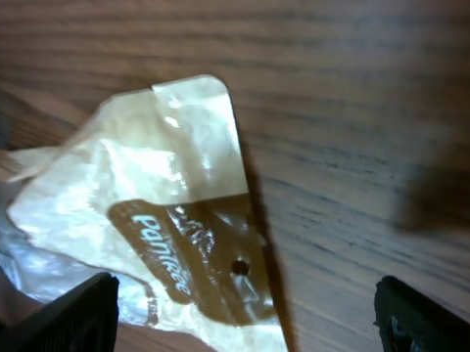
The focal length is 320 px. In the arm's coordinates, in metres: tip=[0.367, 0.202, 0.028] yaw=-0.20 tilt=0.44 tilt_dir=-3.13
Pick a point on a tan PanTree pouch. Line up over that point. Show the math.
Tan PanTree pouch: at (131, 203)
Going straight down, the gripper lands at: (293, 222)
Error right in the image ~ -0.065 m
Error up in the image ~ 0.000 m
Image right, in the arm's axes = (cos(yaw), sin(yaw)) = (cos(-0.20), sin(-0.20)) = (0.980, -0.199)
Image up, in the arm's axes = (-sin(yaw), cos(yaw)) = (0.199, 0.980)
Move = error right * image right + error up * image up = -0.065 * (0.980, -0.199) + 0.000 * (0.199, 0.980) = (-0.064, 0.013) m
New position = tip + move = (0.367, 0.202) + (-0.064, 0.013) = (0.303, 0.215) m
Distance to move = sqrt((-0.064)**2 + 0.013**2) = 0.065 m
Lined up to begin with (within 0.02 m)? 0.065 >= 0.02, so no
